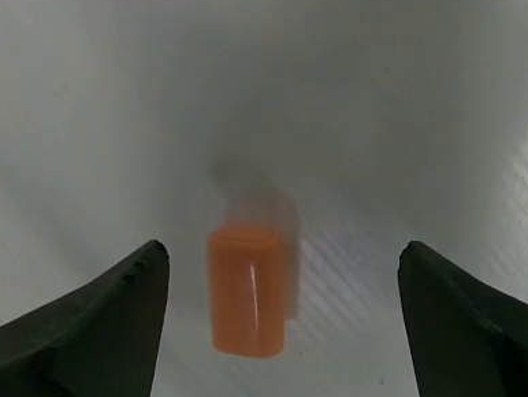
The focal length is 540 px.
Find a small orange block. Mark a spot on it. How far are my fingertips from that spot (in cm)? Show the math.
Where the fingertips would meet: pixel (282, 254), depth ~ 14.9 cm
Small orange block: pixel (248, 269), depth ~ 15.9 cm
Ahead = object depth - fingertip depth = 15.9 - 14.9 = 1.0 cm
Right of the fingertips ~ -1.0 cm
Down from the fingertips ~ 0.6 cm
Straight-line distance = sqrt(ahead**2 + right**2 + down**2) = sqrt(1.0**2 + (-1.0)**2 + 0.6**2) = 1.5 cm
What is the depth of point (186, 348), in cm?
19.2
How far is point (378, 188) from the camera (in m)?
0.16
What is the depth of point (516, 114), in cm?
14.4
